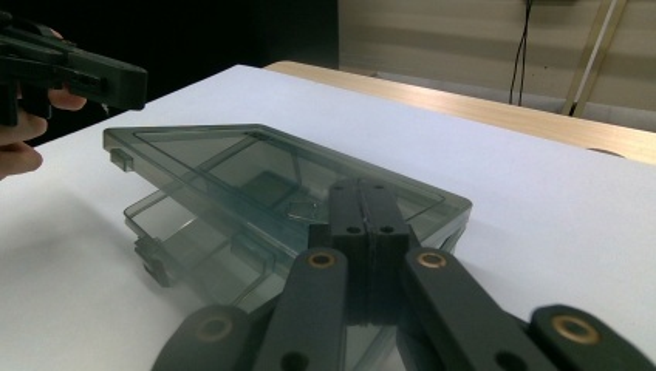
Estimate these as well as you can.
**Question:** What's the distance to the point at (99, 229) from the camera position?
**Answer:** 287 mm

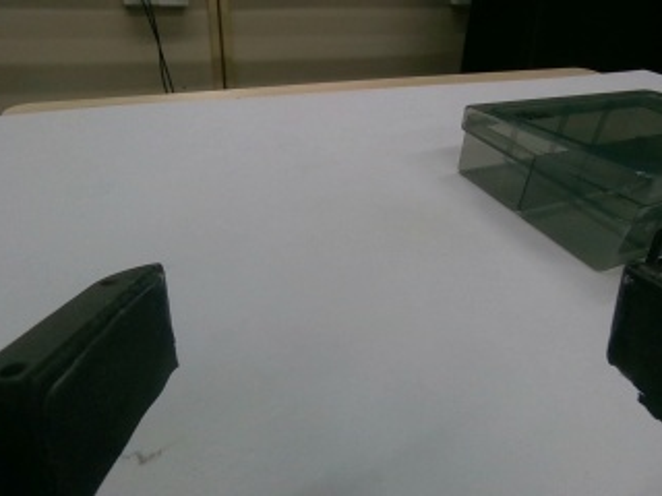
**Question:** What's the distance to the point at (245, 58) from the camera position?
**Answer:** 1477 mm

